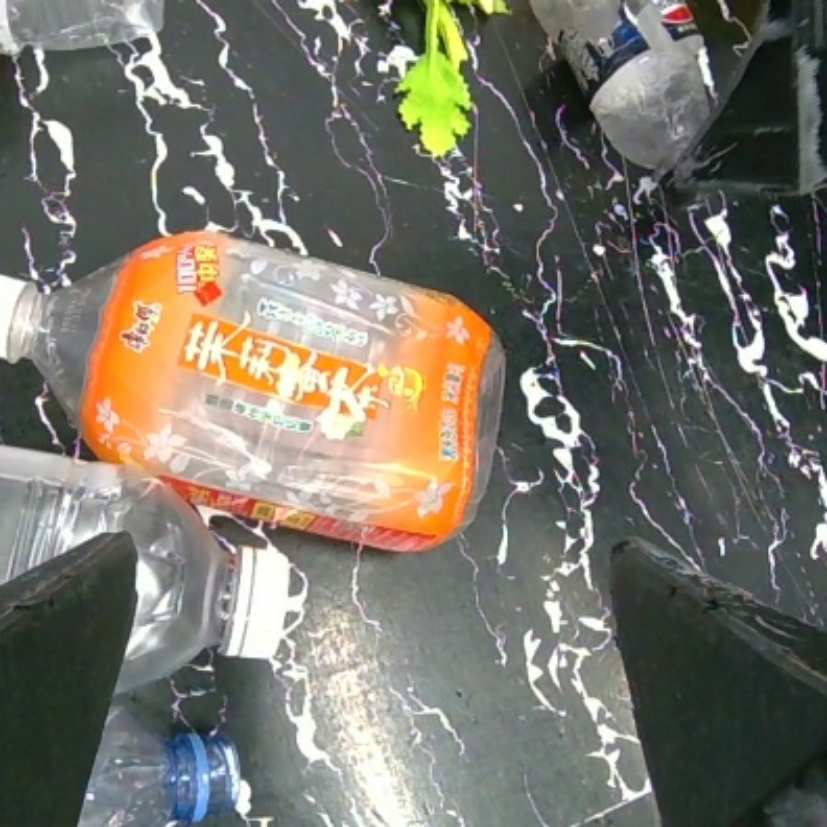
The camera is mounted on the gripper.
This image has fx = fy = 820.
If the photo is rotated 180 degrees, on which side of the orange bottle located at x=308, y=395 does the blue-capped bottle located at x=623, y=30 appear, left or right? Answer: left
To keep the blue-capped bottle located at x=623, y=30 from colliding with the orange bottle located at x=308, y=395, which sideways direction in the image should it not be moved, left or right? Answer: left
If the photo were flipped upside down, which of the blue-capped bottle located at x=623, y=30 or the orange bottle located at x=308, y=395 would end up nearer the bottom edge? Answer: the blue-capped bottle
